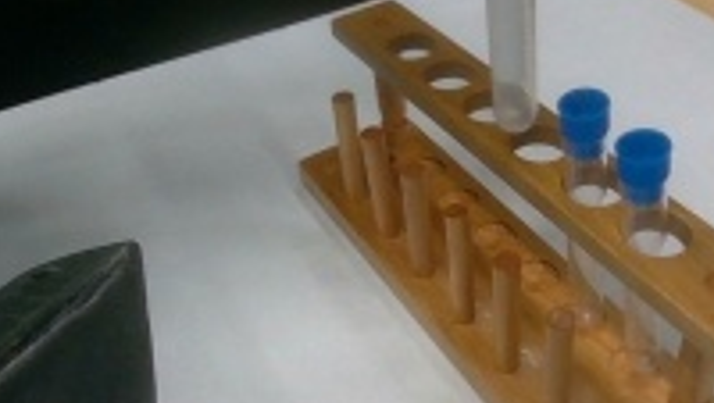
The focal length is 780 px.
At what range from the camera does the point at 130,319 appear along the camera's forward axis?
0.087 metres

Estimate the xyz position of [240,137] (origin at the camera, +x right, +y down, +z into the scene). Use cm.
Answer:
(-6.5, -3.7, 46.1)

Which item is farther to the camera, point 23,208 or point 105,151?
point 105,151

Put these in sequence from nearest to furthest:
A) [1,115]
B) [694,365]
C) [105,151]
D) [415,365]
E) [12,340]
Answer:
[12,340] → [694,365] → [415,365] → [105,151] → [1,115]

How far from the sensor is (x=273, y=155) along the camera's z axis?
1.455 ft

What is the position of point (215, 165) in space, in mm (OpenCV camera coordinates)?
(-76, -19, 441)

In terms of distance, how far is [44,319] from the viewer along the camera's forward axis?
0.242 feet

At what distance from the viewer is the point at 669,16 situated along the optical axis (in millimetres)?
514

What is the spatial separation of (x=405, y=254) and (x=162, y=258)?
122 millimetres

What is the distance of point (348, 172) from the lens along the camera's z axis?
37.1cm

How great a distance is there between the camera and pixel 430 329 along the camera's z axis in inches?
12.79

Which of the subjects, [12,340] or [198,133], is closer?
[12,340]

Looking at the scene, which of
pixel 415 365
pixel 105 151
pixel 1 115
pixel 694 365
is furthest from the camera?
pixel 1 115

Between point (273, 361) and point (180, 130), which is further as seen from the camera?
point (180, 130)

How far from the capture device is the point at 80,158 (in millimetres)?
461

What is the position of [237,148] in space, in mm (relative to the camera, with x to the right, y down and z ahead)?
(-66, -30, 453)

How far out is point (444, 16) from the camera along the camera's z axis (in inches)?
21.40

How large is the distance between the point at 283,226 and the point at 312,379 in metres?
0.099

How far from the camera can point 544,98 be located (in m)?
0.457

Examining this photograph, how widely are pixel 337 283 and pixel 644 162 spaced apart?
179 mm

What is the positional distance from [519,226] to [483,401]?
9.0cm

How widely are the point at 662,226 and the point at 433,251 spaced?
11.8 centimetres

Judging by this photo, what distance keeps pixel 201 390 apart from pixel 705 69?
350 mm
